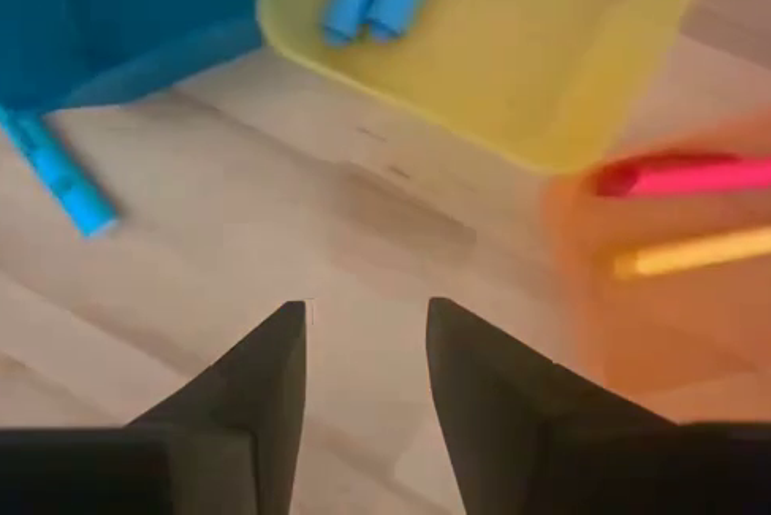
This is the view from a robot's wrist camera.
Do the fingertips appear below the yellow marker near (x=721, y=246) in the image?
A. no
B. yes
B
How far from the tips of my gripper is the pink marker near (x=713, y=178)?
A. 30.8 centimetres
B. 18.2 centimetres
B
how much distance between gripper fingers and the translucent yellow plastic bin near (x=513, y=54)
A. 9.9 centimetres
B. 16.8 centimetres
B
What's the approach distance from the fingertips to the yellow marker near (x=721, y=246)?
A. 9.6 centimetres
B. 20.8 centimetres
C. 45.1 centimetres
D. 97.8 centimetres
A
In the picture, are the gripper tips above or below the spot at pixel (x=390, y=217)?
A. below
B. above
A
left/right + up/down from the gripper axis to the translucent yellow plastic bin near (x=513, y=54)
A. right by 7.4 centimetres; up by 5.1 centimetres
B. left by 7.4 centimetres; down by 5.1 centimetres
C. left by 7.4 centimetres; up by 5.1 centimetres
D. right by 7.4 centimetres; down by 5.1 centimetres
A
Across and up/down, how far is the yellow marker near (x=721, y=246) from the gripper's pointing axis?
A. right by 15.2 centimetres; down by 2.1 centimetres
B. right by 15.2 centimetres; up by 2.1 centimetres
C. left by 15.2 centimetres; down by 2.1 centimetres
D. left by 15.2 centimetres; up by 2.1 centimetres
A
